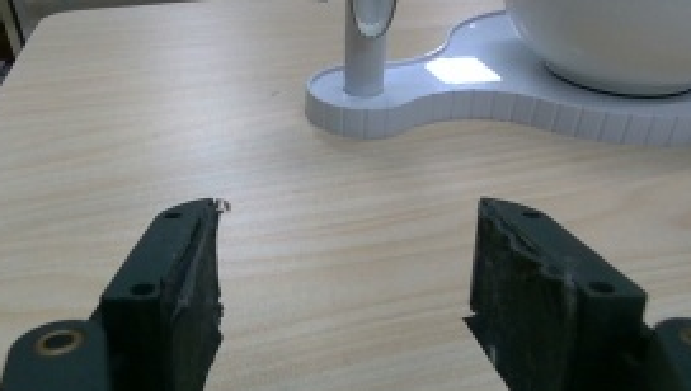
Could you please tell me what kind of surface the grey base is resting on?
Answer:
A light wood-grain tabletop
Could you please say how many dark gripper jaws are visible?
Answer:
Two gripper jaws
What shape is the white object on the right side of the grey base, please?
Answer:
Rounded, like a bowl
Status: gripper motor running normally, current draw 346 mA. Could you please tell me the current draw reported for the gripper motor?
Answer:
The reported current draw is 346 mA.
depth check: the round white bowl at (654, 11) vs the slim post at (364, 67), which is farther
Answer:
the slim post
